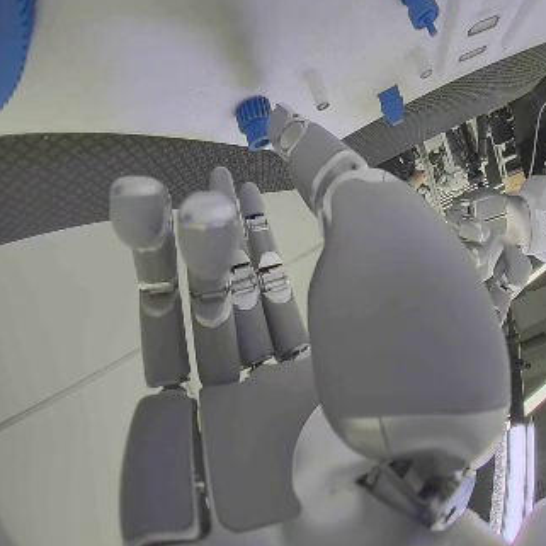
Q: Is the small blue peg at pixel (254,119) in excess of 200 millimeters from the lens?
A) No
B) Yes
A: A) No
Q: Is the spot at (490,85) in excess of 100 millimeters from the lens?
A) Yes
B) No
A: A) Yes
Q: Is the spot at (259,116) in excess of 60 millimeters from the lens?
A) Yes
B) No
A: A) Yes
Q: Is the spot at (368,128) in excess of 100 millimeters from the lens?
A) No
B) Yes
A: B) Yes
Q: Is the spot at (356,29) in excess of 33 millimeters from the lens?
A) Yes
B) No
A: A) Yes
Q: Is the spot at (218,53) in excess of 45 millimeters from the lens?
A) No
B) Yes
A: B) Yes
